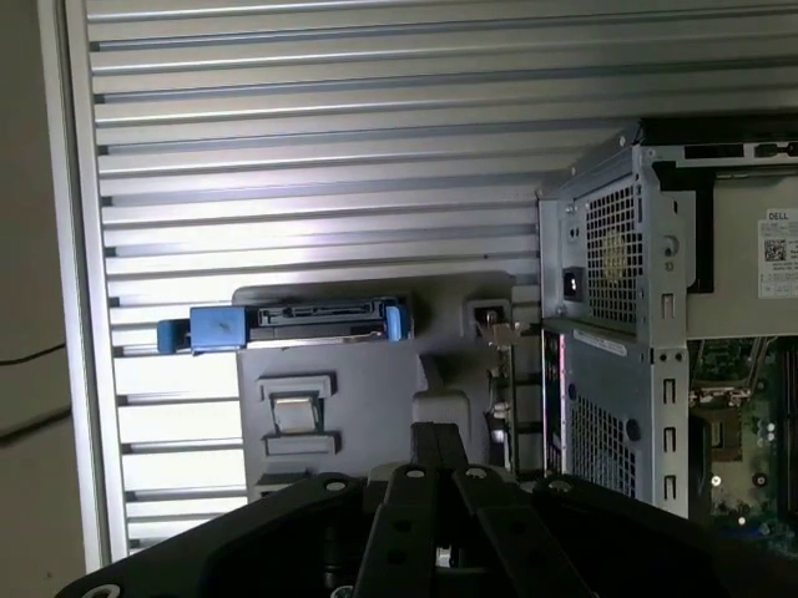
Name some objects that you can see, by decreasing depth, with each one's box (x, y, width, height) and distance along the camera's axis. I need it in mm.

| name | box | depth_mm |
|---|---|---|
| small metal block | [273, 396, 45, 38] | 376 |
| small metal block | [489, 324, 28, 24] | 263 |

